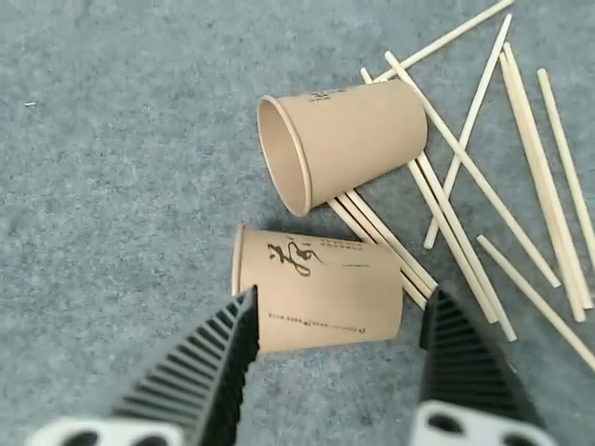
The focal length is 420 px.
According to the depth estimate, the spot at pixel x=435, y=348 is 93 mm from the camera.
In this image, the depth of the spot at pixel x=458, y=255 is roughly 265 mm.
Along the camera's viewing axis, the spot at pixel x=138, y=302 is 278 mm out.
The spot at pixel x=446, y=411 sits 74 mm from the camera.
